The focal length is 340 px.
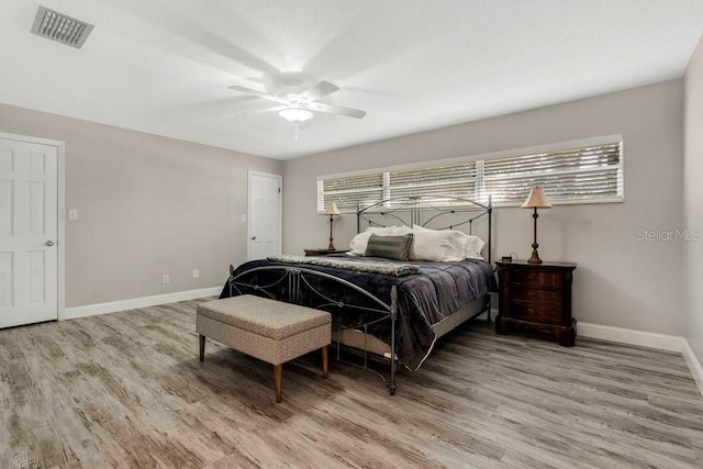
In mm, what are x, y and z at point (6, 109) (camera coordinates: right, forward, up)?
(-3793, 3770, 1375)

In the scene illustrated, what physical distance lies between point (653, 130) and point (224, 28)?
3.80 meters

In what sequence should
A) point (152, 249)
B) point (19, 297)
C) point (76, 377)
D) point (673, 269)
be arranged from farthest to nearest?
1. point (152, 249)
2. point (19, 297)
3. point (673, 269)
4. point (76, 377)

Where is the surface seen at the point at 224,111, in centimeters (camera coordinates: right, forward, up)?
(-146, 396, 142)

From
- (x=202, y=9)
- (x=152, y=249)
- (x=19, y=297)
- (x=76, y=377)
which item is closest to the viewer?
(x=202, y=9)

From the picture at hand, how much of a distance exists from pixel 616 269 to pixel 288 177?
17.2 feet

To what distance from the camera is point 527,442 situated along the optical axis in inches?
71.5

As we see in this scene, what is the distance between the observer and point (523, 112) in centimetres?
392

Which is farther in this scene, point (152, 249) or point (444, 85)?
point (152, 249)

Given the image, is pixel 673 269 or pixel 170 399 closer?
pixel 170 399

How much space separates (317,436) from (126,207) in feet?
14.0

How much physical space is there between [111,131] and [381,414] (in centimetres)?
479

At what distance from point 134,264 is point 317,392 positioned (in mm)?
3700

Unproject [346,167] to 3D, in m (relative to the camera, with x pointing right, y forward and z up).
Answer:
(-0.08, 5.70, 1.11)

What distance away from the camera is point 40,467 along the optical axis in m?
1.62

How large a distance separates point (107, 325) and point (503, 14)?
4.79 m

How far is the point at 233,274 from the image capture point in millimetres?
3484

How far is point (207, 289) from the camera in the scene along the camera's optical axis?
5559mm

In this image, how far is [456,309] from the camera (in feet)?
9.78

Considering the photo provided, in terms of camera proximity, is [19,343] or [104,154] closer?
[19,343]

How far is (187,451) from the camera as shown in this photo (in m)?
1.73

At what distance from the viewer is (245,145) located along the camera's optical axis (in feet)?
18.2

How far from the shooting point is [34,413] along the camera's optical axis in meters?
2.08
